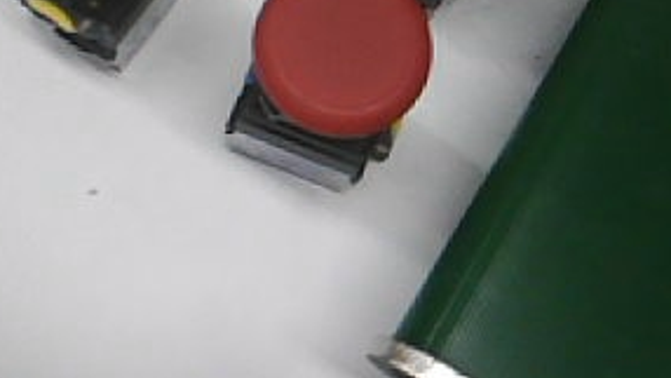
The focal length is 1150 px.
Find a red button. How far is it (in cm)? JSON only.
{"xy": [343, 34], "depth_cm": 24.0}
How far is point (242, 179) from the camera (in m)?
0.307
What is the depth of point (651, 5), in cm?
26.0
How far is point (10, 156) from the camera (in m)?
0.297
